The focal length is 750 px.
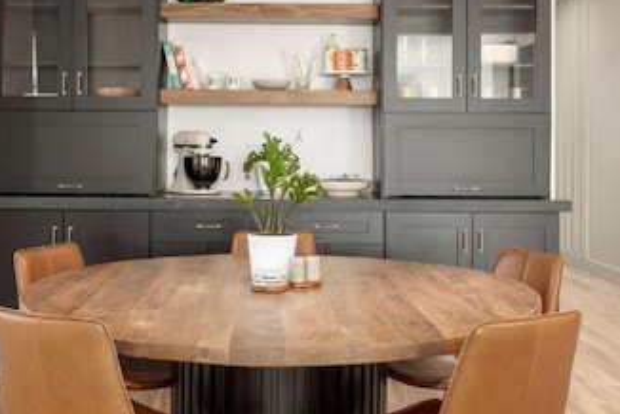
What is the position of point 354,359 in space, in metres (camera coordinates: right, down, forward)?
(0.09, 0.31, 1.56)

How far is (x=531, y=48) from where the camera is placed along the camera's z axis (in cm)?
396

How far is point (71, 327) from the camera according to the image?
141cm

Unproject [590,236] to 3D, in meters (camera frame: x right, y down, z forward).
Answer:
(2.49, 0.25, 6.79)

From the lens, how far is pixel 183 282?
228 centimetres

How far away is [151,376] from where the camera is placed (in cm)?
236

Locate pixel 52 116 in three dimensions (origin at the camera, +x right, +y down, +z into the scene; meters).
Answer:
(-1.35, -0.47, 3.87)

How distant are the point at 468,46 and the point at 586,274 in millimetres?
3605

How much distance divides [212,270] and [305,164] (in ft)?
6.20

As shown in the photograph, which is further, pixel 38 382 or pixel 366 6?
pixel 366 6

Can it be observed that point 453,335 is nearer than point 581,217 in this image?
Yes

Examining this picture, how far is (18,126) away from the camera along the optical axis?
3.87 meters

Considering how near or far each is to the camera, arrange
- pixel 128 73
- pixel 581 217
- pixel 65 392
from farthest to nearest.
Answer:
pixel 581 217, pixel 128 73, pixel 65 392

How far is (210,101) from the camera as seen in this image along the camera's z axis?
3.97 meters

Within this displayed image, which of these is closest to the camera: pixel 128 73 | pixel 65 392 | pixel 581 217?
pixel 65 392

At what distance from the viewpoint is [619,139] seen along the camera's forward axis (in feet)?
20.2

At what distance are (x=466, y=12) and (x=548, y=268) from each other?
1.85m

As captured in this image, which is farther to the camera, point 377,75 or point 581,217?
point 581,217

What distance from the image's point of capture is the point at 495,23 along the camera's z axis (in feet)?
13.0

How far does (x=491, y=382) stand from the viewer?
4.84 ft

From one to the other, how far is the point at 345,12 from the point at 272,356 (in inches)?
109

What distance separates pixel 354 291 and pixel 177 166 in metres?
2.28

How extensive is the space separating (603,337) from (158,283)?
11.0 feet
